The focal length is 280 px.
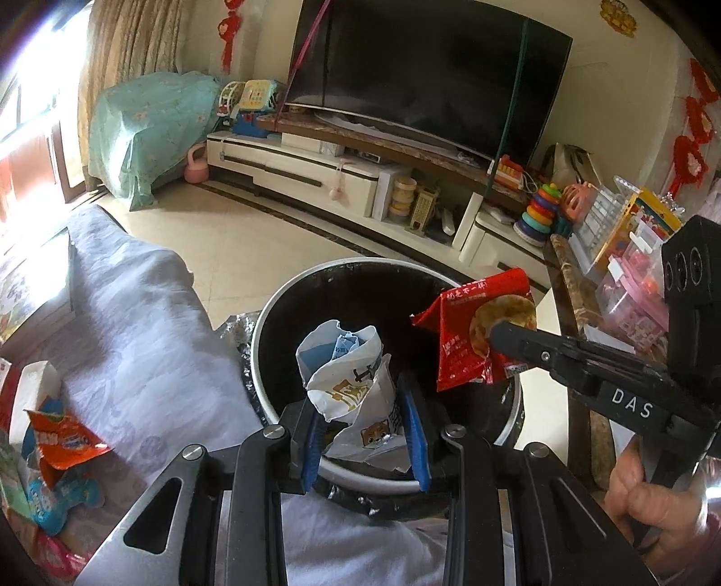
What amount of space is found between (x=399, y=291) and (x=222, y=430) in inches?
8.23

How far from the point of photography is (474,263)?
3.731ft

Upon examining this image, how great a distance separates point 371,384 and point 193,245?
51.56 inches

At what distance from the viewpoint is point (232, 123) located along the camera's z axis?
4.397ft

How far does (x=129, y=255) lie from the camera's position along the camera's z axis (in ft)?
0.816

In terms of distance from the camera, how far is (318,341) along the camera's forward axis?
0.388ft

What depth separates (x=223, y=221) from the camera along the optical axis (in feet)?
4.121

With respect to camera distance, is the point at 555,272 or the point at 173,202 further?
the point at 173,202

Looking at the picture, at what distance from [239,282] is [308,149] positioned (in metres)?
0.723

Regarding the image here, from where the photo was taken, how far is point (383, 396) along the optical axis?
0.101 meters

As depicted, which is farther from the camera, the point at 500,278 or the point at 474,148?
the point at 474,148

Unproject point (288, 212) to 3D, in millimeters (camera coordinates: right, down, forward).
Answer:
(-392, -511, 1367)

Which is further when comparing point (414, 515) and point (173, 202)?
point (173, 202)

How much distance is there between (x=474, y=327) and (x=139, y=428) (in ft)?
0.780

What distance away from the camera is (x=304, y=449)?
0.077 m

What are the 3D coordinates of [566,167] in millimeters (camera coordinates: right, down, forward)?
(957, -678, 944)

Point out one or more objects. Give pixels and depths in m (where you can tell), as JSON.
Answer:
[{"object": "crumpled white snack bag", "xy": [355, 392], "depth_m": 0.100}, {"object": "grey cloth", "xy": [134, 325], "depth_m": 0.193}, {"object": "trash bin", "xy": [270, 397], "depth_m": 0.179}, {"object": "orange wrapper", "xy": [62, 446]}]

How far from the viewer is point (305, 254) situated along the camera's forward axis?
3.841ft
